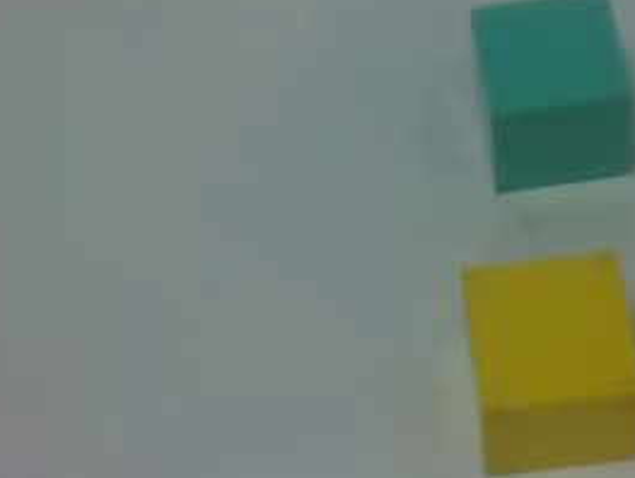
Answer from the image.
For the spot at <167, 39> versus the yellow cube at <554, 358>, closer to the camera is the yellow cube at <554, 358>.
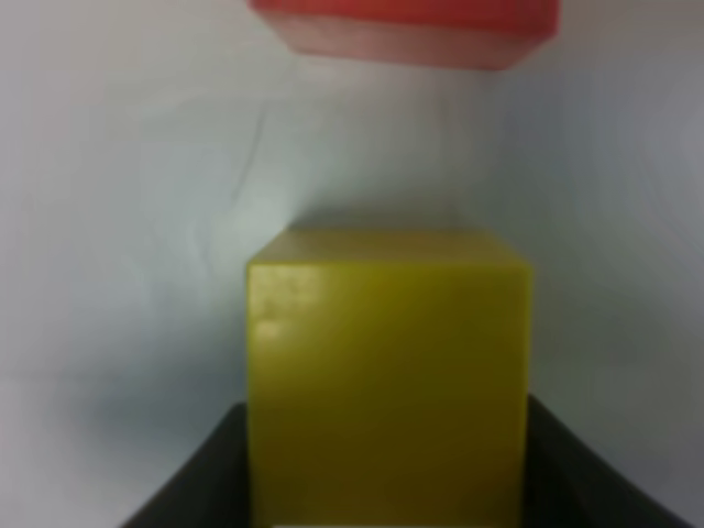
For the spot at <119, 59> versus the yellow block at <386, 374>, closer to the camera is the yellow block at <386, 374>.
